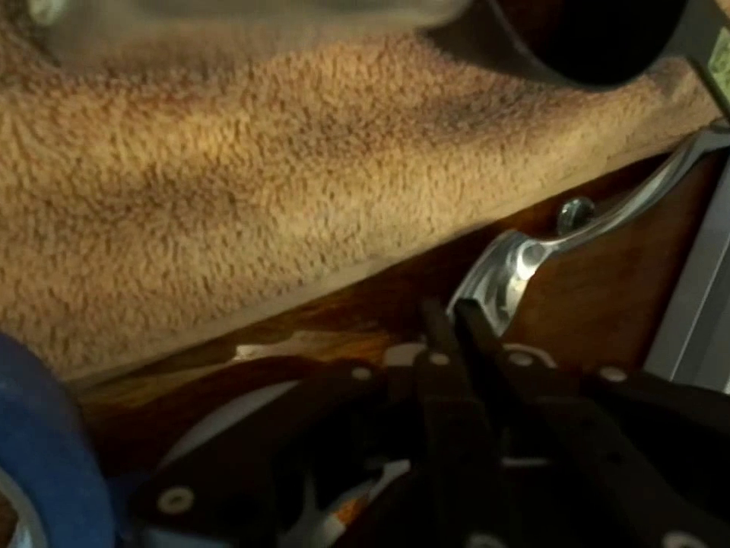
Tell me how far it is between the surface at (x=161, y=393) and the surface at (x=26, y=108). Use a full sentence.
The actual distance between the surface at (x=161, y=393) and the surface at (x=26, y=108) is close to 0.077 m.
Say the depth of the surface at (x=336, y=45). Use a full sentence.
In this image, the depth of the surface at (x=336, y=45) is roughly 0.145 m.
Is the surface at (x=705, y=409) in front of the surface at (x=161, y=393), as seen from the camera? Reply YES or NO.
YES
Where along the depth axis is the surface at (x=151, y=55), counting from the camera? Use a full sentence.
As far as I can tell, the surface at (x=151, y=55) is 0.119 m from the camera.
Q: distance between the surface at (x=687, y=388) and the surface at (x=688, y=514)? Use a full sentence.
The segment joining the surface at (x=687, y=388) and the surface at (x=688, y=514) has a length of 0.051 m.
